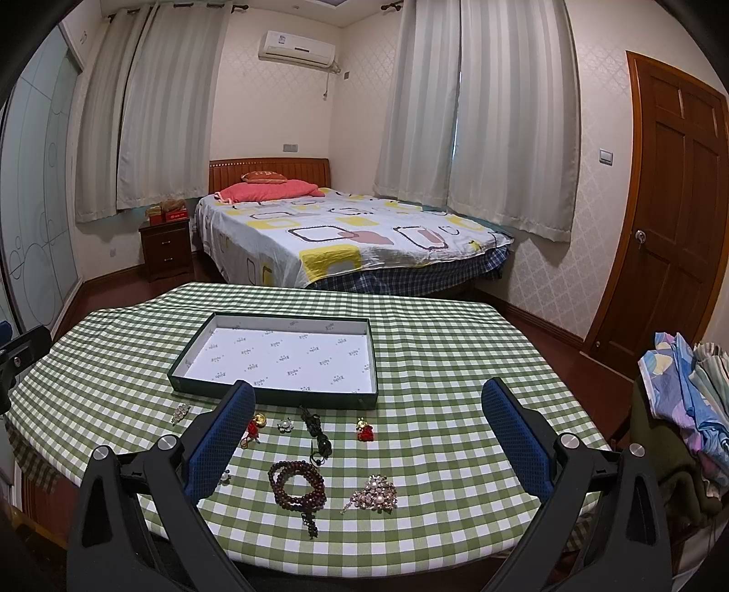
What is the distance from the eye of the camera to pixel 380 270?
3.261ft

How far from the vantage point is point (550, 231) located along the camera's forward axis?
4.501 ft

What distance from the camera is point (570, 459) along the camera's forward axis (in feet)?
0.18

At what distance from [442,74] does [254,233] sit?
1.82 metres

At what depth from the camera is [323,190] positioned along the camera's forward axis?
8.889 feet

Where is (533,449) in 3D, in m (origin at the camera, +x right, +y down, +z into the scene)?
(0.051, 0.044, 0.067)

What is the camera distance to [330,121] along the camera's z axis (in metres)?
2.73

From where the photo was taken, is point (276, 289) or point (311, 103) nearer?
point (276, 289)

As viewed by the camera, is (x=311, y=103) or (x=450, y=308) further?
(x=311, y=103)

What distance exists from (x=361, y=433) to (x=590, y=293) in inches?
67.02

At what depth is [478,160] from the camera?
1597mm

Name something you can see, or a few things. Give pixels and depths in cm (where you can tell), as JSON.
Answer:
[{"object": "dark bead bracelet", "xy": [297, 485]}, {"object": "pearl cluster brooch", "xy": [375, 491], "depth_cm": 26.6}, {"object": "dark cord pendant", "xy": [316, 432]}]

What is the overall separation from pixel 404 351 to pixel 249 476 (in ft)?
1.16

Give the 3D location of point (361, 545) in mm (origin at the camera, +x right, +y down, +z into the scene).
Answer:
(-7, 242, 204)

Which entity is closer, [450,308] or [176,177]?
[450,308]

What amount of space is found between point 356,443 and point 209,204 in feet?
7.14

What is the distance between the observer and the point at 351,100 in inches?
94.63

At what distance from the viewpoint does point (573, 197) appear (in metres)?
1.24
